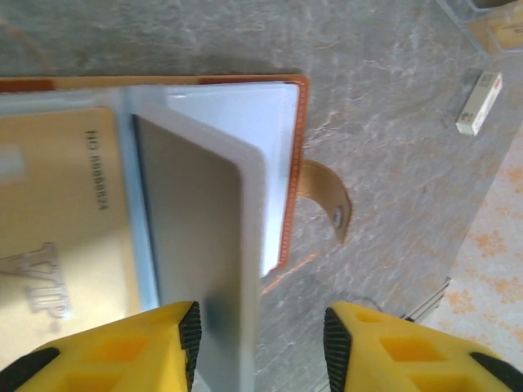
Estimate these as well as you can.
As seen in the photo, from the gold card @ 65,237 the gripper is off to the right.
The horizontal direction the gold card @ 65,237 must move in the image to reach the grey card @ 192,245 is right.
On the horizontal axis of the image, the open holder @ 323,184 is positioned relative to the gripper on the right.
The grey card @ 192,245 is the target; the vertical direction the open holder @ 323,184 needs to travel in the image is down.
Along the camera's depth axis, the gold card @ 65,237 relative to the open holder @ 323,184 is closer.
